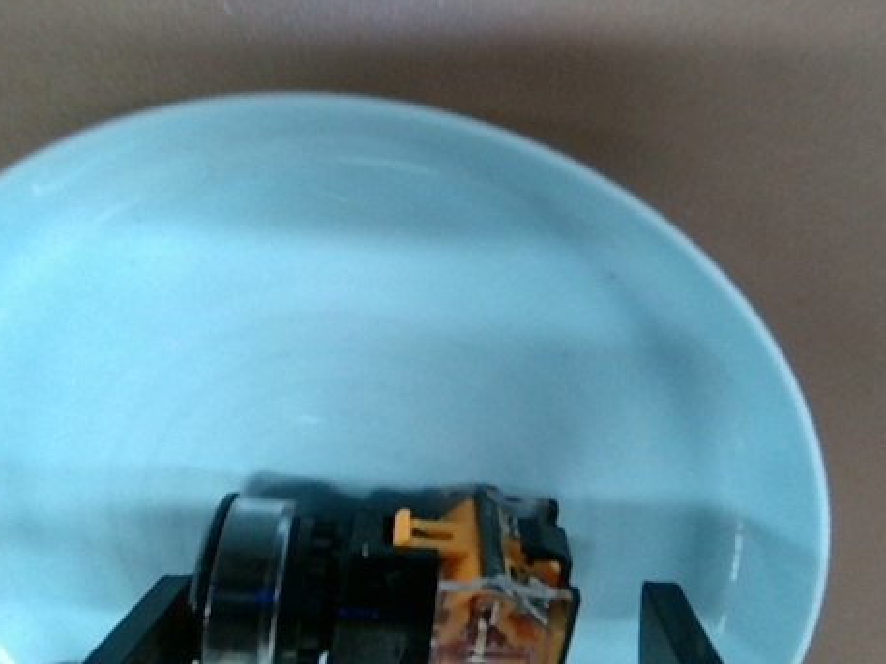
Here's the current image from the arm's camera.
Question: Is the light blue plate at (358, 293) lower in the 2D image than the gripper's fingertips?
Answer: no

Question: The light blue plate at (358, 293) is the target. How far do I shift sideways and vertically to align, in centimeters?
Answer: 1 cm left, then 7 cm up

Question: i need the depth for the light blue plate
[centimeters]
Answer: ~14 cm

